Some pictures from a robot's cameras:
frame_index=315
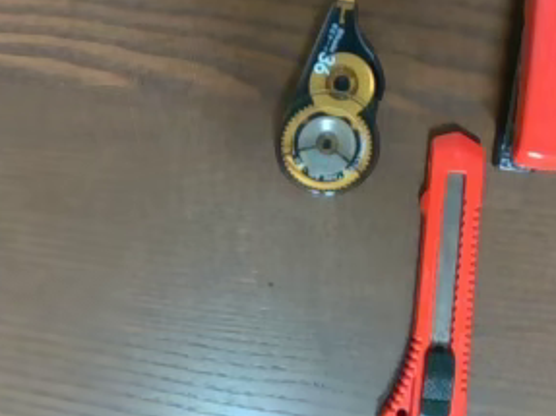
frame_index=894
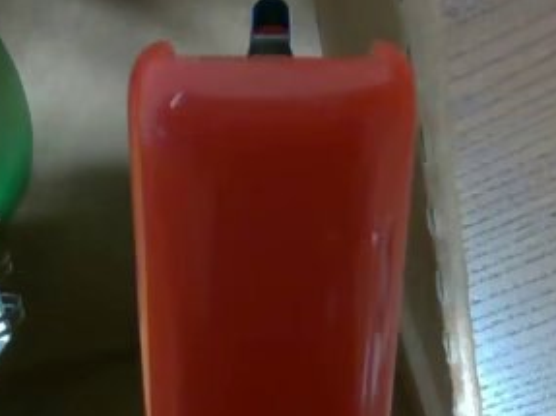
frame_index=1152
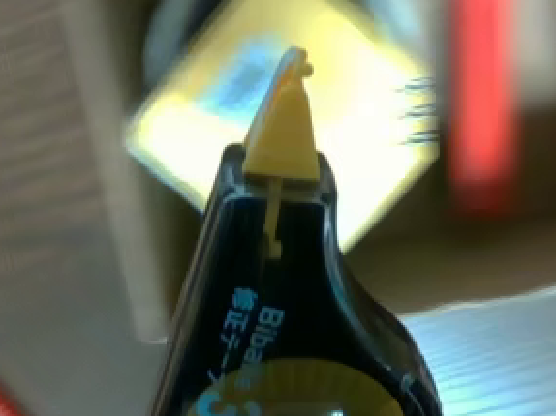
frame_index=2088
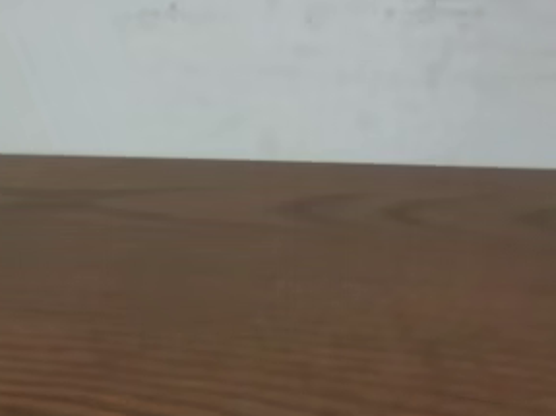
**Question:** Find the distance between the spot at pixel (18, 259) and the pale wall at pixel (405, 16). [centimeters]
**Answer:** 38.7

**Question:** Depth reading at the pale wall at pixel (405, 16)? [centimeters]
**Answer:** 57.1

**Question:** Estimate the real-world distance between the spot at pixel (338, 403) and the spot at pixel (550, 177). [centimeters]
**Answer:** 36.2

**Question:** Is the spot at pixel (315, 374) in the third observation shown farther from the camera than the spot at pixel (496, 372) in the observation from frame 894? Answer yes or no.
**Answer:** No

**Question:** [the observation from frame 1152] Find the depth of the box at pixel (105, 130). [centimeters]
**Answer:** 21.3

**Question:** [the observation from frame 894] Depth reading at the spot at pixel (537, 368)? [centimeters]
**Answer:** 20.3

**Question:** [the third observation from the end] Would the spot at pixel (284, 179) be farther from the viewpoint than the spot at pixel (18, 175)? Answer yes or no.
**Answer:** No

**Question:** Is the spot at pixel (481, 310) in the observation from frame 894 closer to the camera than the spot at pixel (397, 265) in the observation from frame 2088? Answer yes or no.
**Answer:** Yes

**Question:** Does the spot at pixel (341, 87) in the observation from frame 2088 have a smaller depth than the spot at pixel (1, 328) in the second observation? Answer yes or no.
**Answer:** No

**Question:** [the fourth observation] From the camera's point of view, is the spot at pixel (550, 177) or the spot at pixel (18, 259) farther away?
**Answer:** spot at pixel (550, 177)

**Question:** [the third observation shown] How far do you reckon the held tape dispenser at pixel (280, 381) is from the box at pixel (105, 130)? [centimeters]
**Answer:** 16.1

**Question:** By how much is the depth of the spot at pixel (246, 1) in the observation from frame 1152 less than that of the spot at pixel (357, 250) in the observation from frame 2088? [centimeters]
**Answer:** 27.8

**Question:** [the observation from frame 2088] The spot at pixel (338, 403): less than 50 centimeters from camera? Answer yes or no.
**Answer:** Yes

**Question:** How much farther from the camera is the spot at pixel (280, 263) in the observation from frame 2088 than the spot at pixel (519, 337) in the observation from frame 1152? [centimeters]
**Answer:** 14.4

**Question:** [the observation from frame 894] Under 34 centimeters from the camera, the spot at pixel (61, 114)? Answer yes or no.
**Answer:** Yes

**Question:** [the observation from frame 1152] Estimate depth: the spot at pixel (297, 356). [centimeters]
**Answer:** 7.1

